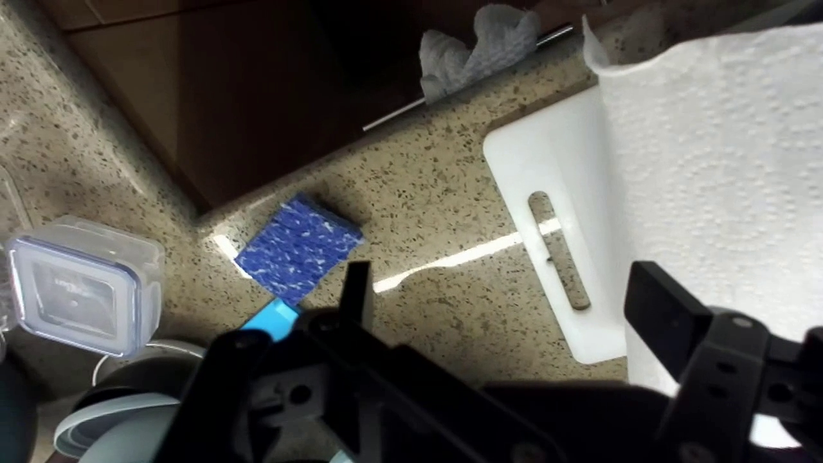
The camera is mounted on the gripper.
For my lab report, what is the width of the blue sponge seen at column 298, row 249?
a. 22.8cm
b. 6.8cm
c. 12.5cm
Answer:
b
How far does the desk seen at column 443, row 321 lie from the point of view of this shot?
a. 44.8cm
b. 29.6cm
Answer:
a
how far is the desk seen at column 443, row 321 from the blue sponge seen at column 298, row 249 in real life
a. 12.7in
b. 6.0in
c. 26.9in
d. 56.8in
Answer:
b
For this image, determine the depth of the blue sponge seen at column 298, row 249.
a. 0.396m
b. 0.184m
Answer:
a
